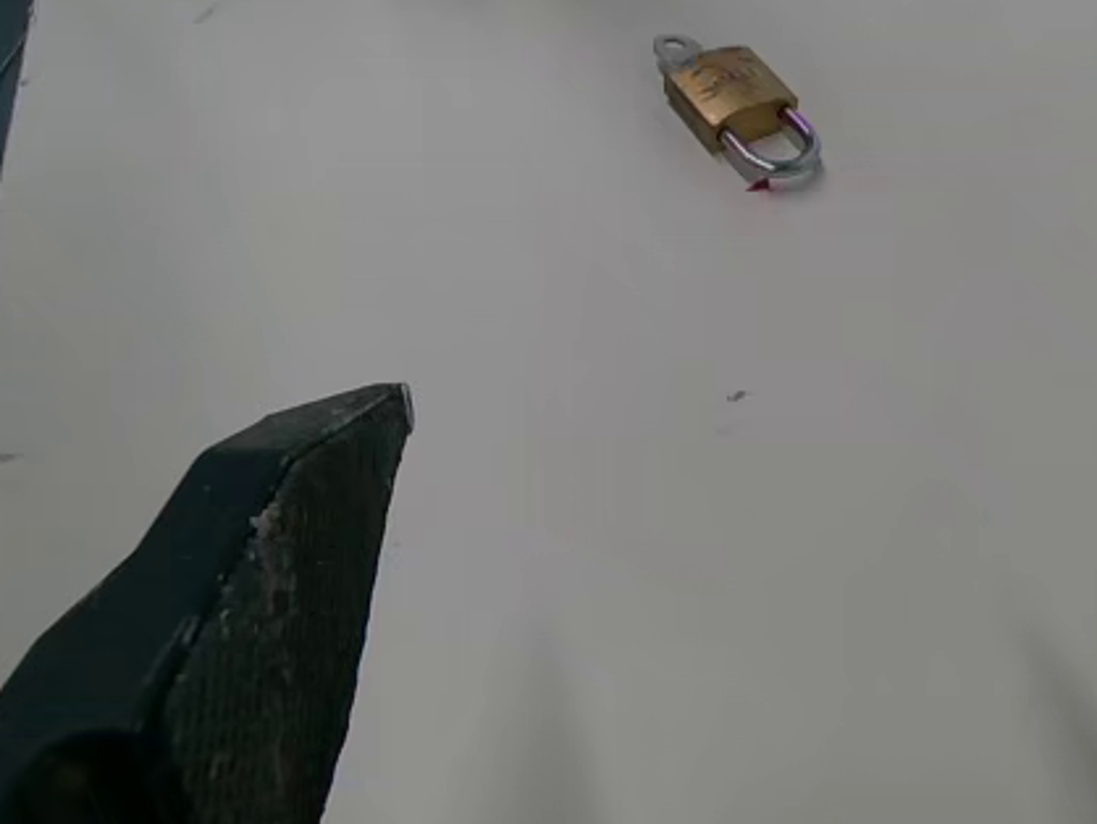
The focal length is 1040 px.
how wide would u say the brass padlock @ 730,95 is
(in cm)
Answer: 2.4 centimetres
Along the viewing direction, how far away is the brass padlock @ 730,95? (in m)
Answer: 0.236 metres
